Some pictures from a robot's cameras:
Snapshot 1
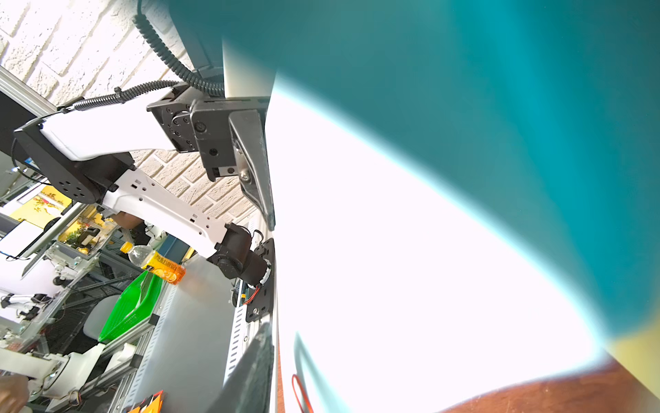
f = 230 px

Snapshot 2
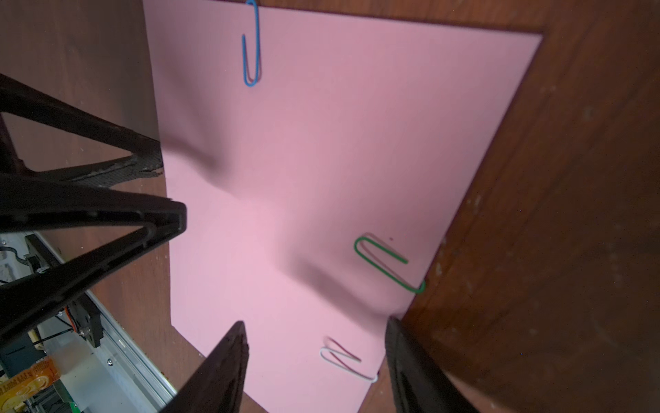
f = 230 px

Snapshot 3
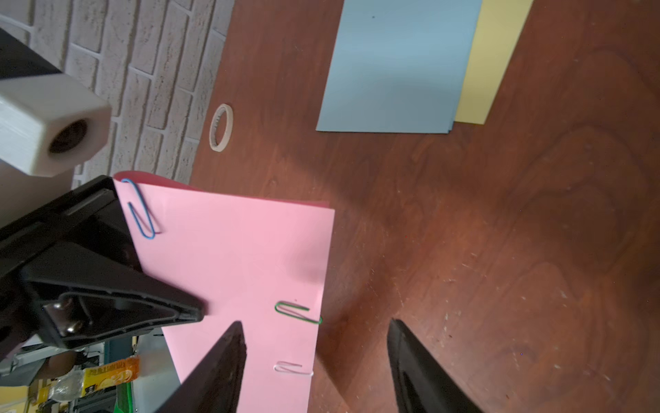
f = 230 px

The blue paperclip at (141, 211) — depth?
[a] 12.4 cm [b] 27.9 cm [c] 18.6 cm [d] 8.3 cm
[a]
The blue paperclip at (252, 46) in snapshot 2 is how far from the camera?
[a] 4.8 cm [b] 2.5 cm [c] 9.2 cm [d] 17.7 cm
[c]
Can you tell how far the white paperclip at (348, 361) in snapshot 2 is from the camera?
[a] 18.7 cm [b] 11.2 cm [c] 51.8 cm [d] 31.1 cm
[b]
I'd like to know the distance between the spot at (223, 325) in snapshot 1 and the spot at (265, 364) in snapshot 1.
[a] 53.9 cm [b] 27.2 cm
[a]
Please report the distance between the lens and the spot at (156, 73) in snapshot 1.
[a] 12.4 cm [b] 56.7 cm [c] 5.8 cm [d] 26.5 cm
[b]
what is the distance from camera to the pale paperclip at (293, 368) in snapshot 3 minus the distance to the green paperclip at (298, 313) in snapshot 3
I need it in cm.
2.5 cm
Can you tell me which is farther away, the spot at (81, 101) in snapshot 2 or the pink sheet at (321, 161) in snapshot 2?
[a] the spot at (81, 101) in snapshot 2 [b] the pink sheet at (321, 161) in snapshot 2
[a]
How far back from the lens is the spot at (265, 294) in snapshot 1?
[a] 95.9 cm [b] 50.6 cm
[b]
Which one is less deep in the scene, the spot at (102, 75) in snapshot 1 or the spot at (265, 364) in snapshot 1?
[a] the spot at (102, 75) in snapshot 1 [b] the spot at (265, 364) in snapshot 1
[b]
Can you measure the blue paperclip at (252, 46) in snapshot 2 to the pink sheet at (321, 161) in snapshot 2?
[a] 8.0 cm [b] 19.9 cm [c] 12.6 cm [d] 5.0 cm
[d]
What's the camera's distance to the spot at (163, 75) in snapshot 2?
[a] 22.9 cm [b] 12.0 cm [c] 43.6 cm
[b]
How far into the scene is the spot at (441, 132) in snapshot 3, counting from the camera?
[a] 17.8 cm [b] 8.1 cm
[a]
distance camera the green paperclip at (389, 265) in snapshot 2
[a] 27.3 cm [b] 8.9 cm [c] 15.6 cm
[b]
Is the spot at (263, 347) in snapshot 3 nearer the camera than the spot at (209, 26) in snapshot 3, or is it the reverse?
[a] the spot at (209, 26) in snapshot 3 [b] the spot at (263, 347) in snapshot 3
[b]
